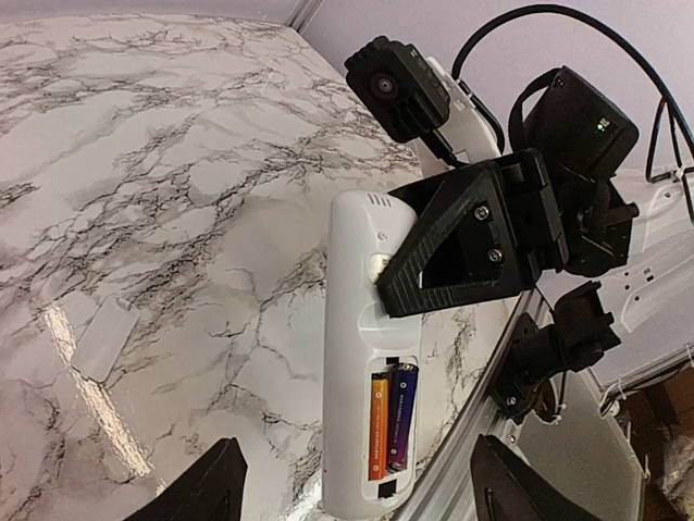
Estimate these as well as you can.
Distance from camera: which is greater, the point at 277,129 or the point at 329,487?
the point at 277,129

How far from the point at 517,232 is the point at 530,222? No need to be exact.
8 millimeters

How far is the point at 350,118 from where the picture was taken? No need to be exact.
563 millimeters

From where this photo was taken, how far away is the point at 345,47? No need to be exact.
676 millimeters

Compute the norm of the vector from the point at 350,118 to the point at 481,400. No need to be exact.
455 millimeters

